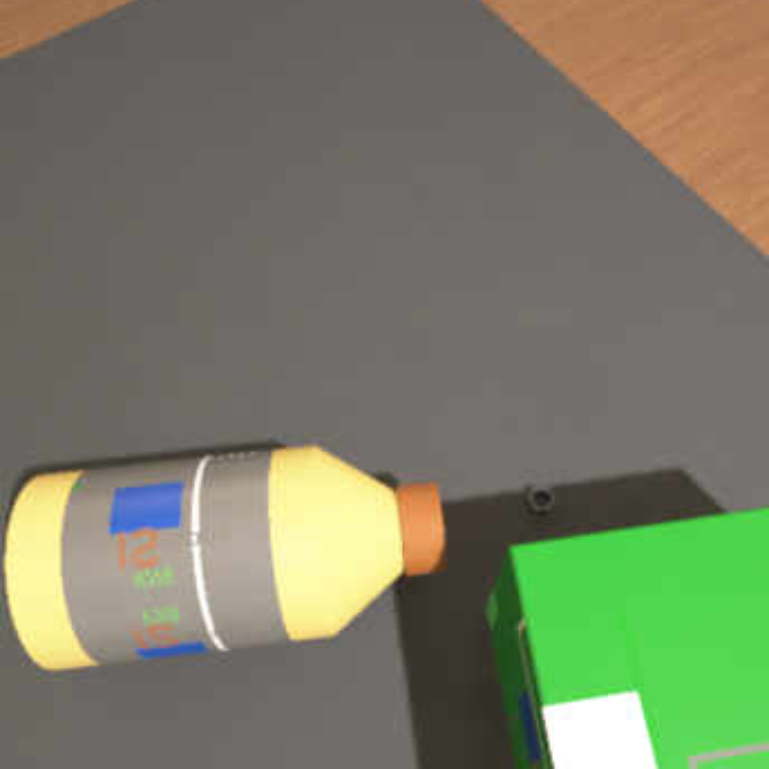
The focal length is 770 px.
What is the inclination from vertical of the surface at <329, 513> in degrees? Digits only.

54

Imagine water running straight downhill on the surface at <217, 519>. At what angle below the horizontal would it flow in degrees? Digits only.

1

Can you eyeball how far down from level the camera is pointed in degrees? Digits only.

61

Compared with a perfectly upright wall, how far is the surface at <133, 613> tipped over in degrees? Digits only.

44

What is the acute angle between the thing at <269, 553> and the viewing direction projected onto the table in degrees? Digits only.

89

